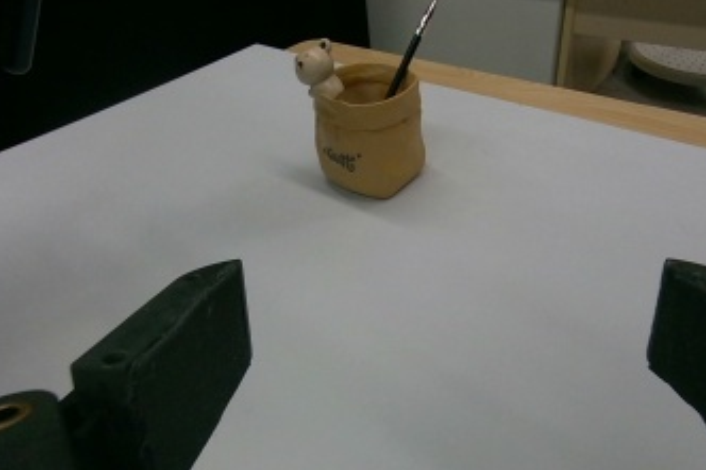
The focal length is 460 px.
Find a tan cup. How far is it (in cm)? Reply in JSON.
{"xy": [368, 141], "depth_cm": 31.5}
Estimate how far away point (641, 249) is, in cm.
28.6
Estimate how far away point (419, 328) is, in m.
0.255
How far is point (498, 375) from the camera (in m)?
0.230
